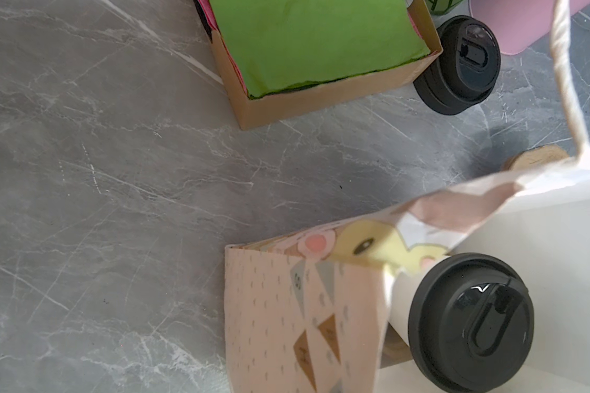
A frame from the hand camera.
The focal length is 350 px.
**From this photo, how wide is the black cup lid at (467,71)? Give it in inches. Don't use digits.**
Three inches

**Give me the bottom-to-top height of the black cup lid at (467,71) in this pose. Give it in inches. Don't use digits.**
Two inches

